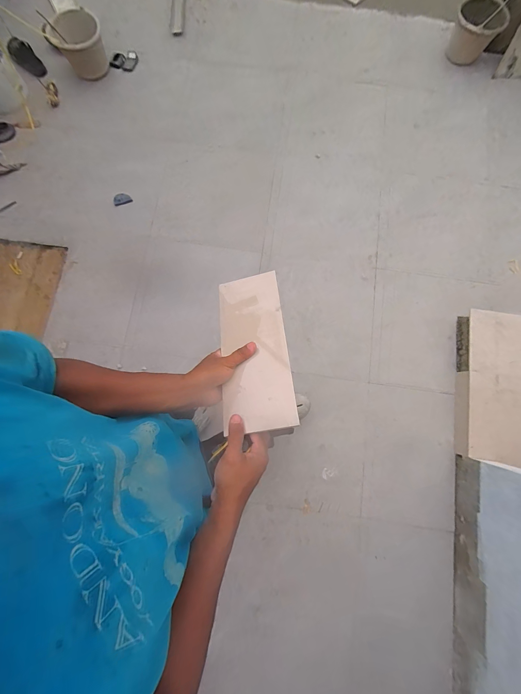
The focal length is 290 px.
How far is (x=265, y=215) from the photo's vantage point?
60.66 inches

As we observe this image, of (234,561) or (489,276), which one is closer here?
(234,561)

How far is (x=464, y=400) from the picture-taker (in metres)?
1.301

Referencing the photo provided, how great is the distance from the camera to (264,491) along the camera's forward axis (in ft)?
4.205

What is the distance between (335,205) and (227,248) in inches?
24.02

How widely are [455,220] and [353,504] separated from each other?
4.955 ft

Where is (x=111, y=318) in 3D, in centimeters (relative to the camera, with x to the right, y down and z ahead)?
(-69.8, -13.4, 134.6)

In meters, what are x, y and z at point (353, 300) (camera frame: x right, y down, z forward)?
(0.465, -0.234, 1.451)

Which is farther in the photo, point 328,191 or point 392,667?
point 328,191

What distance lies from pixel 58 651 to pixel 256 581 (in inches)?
53.60

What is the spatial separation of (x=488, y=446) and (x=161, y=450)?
4.699 ft

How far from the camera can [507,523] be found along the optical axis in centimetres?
105.8

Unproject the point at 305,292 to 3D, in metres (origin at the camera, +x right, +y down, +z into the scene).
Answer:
(0.230, -0.282, 1.478)

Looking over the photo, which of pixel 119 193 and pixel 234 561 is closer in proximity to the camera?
pixel 234 561

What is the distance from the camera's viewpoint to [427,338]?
1408mm

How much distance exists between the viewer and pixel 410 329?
1.416 metres

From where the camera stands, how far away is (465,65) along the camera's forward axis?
1.708m

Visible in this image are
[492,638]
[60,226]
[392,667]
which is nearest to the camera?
[492,638]

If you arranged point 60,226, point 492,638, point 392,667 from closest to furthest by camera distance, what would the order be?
point 492,638 → point 392,667 → point 60,226

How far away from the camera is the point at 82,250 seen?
144.5cm

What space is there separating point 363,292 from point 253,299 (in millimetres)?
1073

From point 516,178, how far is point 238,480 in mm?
2214

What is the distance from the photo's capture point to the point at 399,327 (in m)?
1.415
